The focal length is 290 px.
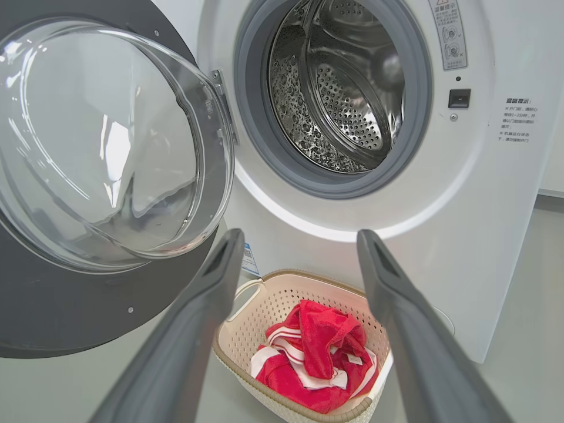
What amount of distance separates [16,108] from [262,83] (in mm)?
379

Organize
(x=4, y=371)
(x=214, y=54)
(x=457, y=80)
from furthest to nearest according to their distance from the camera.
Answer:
(x=4, y=371) > (x=214, y=54) > (x=457, y=80)

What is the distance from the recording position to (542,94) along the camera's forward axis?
0.881 feet

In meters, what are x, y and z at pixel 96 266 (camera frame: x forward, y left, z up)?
(0.302, 0.196, -0.057)

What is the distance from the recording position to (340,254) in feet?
1.713

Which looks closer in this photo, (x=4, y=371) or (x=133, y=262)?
(x=133, y=262)

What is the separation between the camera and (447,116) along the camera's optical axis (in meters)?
0.340

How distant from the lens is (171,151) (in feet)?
1.140

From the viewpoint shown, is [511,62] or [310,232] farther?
[310,232]

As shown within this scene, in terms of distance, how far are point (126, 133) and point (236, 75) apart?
0.252 m

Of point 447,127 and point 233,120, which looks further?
point 233,120

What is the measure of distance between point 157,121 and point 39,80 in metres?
0.105

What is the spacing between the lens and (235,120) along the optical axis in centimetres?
53.9

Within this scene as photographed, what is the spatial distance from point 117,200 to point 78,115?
82 millimetres

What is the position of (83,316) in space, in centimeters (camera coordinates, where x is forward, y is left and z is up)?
(29.9, 21.1, -11.1)

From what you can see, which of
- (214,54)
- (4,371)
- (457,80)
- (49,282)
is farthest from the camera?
(4,371)

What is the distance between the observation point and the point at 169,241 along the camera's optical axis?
344 mm

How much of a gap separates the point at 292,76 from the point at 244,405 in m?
0.758

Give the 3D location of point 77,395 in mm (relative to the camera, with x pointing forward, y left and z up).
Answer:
(565, 424, -379)

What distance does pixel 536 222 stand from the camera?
802 mm

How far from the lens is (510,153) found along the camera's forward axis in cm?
30.5

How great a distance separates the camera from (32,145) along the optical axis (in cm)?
24.5

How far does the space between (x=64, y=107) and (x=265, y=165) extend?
0.333 meters
